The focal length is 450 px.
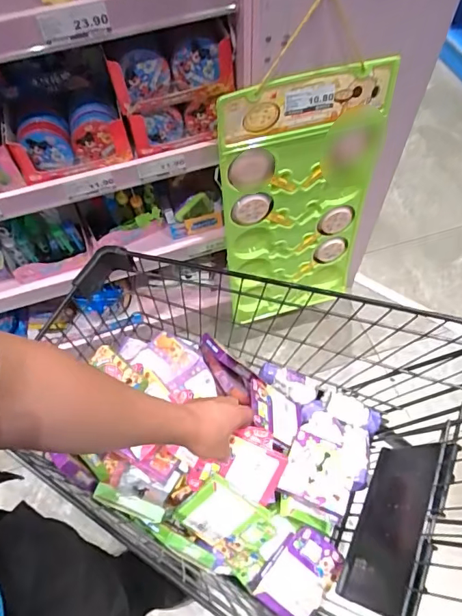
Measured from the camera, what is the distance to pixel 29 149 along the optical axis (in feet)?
2.510

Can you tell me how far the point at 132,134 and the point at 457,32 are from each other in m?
1.400

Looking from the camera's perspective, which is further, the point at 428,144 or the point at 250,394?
the point at 428,144

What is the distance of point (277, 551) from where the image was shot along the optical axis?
0.663 meters

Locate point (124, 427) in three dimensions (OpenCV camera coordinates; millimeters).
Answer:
(-101, 113, 431)

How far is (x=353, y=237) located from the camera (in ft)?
3.606

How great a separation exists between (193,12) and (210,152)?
255mm

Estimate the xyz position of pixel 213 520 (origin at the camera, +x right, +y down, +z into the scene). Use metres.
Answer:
(-0.024, 0.297, 0.636)

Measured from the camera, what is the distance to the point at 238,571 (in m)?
0.675

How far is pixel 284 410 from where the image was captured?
0.748 meters

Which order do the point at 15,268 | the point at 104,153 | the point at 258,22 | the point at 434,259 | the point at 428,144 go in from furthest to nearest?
the point at 428,144
the point at 434,259
the point at 15,268
the point at 104,153
the point at 258,22

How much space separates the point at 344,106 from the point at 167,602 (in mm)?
1069

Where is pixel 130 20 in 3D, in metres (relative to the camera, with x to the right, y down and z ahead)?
(-0.137, -0.389, 0.616)

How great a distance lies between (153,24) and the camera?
627 millimetres

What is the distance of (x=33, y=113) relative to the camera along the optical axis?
31.04 inches

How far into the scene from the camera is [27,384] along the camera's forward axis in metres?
0.344

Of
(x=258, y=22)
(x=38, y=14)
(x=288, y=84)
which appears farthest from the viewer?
(x=288, y=84)

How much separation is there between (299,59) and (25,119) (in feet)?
1.546

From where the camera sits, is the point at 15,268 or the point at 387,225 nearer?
the point at 15,268

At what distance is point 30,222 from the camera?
1.004 m

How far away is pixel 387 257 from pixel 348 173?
1.880ft

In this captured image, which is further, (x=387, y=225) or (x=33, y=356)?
(x=387, y=225)

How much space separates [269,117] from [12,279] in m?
0.661
